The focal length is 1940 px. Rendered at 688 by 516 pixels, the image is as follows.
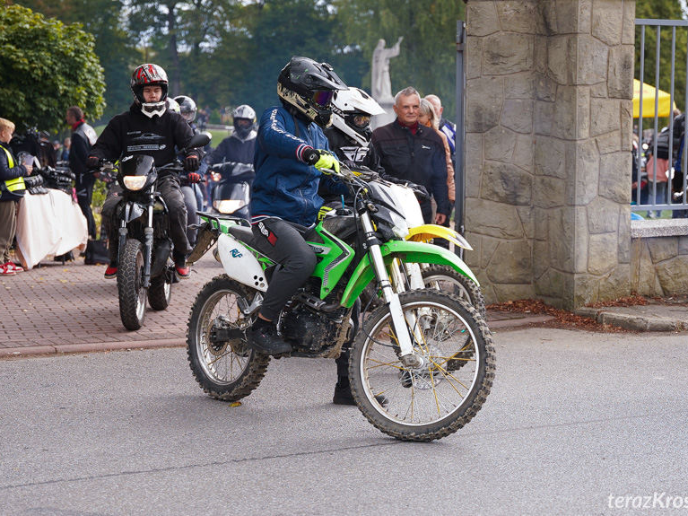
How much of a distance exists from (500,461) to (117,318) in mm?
8672

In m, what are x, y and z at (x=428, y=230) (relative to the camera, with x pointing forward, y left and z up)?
(12.51, -0.54, 0.18)

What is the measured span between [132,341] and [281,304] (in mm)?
4723

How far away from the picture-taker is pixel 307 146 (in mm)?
10009

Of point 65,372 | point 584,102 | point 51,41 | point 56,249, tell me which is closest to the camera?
point 65,372

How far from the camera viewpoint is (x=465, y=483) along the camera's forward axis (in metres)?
8.56

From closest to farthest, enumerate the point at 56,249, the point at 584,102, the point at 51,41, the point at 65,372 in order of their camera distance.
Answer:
the point at 65,372
the point at 584,102
the point at 56,249
the point at 51,41

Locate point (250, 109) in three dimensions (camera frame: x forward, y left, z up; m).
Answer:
(28.34, 1.36, 2.16)

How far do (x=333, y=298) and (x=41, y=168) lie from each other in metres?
16.2

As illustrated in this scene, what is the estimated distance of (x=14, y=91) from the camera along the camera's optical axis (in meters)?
34.1

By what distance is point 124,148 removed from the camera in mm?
17215

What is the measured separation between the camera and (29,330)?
16.0 m

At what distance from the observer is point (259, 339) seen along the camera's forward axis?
1080 cm

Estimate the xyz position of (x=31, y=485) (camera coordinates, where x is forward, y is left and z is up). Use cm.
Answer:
(855, 137, -100)

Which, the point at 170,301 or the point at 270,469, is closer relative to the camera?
the point at 270,469

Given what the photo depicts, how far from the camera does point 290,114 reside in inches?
434

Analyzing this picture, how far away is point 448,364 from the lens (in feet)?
32.4

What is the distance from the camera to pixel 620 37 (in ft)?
55.8

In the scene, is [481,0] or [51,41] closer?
[481,0]

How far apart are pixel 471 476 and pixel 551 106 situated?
887 centimetres

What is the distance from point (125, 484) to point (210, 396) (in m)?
3.16

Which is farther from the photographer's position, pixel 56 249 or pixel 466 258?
pixel 56 249

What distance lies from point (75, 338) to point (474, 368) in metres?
6.33
